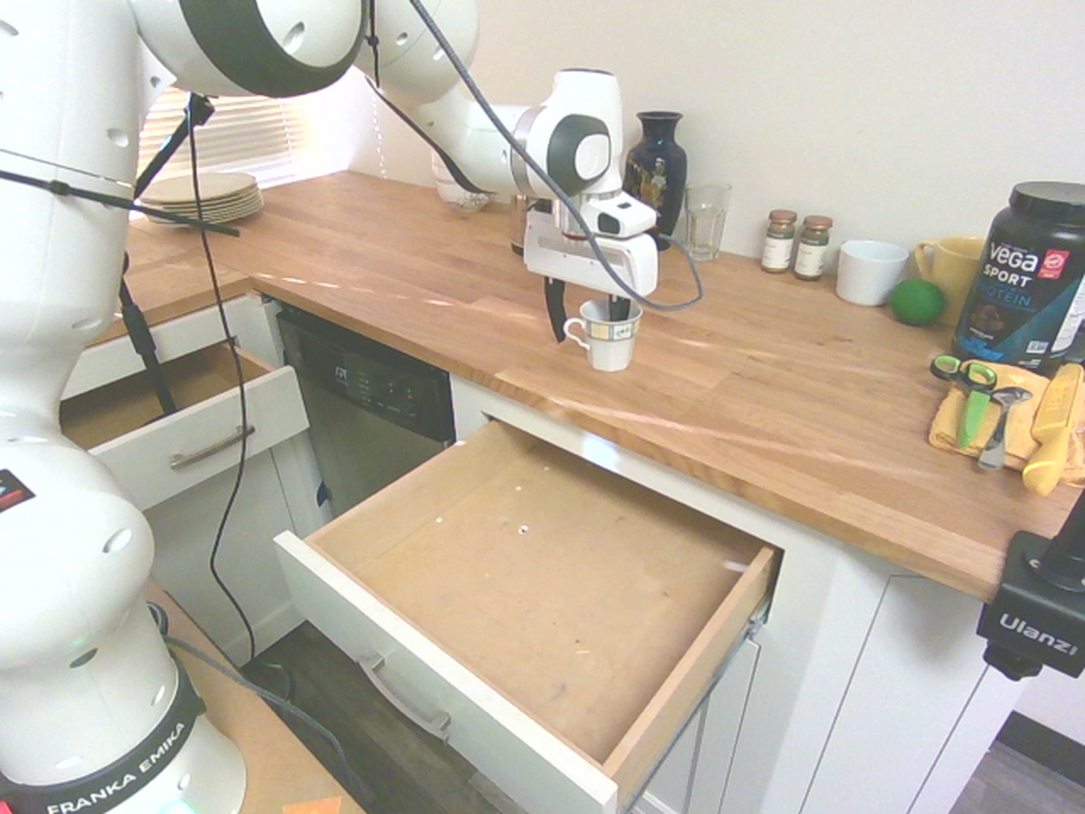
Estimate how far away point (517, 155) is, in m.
0.698
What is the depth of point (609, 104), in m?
0.742
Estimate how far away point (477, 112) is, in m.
0.727
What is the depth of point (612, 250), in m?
0.814
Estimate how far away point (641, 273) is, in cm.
79.4
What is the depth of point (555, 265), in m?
0.885
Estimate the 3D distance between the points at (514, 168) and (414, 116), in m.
0.117
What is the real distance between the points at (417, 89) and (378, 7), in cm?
8.0
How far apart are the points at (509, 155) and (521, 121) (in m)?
0.036
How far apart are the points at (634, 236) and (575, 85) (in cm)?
17.8
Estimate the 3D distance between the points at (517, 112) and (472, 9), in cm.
20.4
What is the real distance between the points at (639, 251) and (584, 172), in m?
0.125
